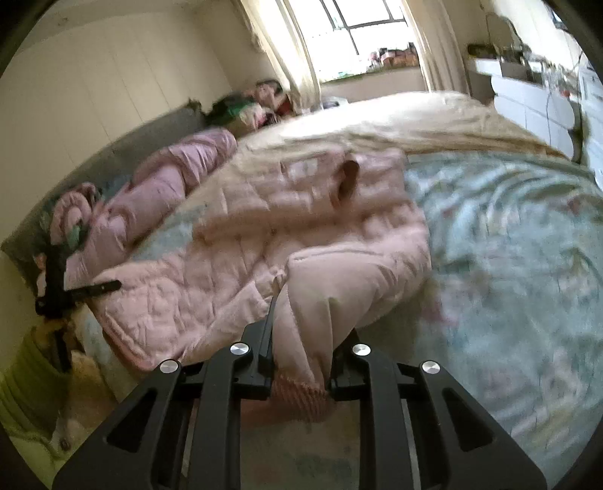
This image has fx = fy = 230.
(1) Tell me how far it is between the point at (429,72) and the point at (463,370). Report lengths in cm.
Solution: Roughly 278.2 centimeters.
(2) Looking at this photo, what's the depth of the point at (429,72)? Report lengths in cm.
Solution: About 165.1 centimeters from the camera.
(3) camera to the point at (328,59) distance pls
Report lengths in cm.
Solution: Looks like 239.4 centimeters.
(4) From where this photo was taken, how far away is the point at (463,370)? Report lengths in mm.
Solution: Maybe 160 millimeters.
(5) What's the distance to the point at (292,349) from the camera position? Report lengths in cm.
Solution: That's 7.7 centimeters.
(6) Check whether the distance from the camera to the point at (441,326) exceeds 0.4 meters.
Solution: no
